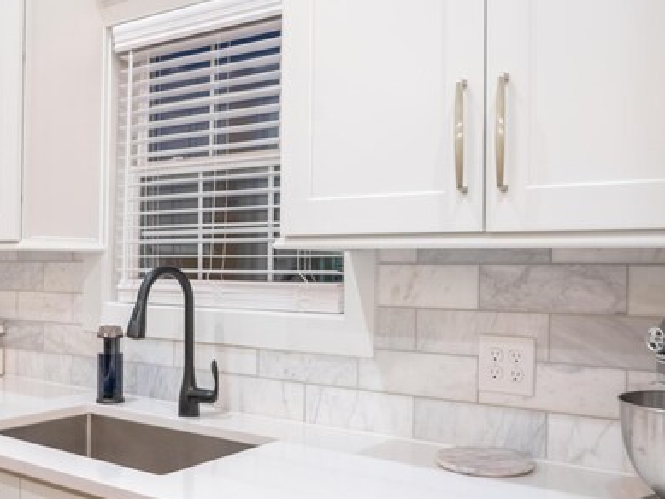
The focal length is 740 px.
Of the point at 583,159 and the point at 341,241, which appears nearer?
the point at 583,159

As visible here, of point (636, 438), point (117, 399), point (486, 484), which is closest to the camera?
point (636, 438)

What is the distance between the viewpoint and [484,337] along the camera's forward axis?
1.63 meters

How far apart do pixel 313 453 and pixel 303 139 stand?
0.66 metres

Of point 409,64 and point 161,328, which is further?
point 161,328

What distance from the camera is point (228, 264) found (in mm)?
2121

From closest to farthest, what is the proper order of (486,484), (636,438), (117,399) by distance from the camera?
1. (636,438)
2. (486,484)
3. (117,399)

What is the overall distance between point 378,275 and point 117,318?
92 centimetres

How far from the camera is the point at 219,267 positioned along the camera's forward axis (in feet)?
7.01

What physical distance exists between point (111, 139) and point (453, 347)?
1298 millimetres

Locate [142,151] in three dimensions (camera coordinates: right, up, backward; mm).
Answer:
(-595, 307, -2310)

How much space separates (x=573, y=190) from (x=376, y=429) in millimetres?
806

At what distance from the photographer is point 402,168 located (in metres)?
1.38

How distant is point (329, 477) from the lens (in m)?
1.40

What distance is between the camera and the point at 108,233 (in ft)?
7.59

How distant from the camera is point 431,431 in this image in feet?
5.52

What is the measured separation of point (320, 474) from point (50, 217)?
3.96 ft

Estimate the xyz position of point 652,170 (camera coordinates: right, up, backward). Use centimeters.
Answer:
(48, 12, -114)

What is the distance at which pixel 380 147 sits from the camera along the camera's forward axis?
141 centimetres

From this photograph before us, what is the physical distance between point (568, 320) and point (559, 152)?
0.44 meters

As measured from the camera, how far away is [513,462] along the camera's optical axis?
148 cm

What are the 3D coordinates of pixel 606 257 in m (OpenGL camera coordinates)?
(0.53, -0.02, -1.49)
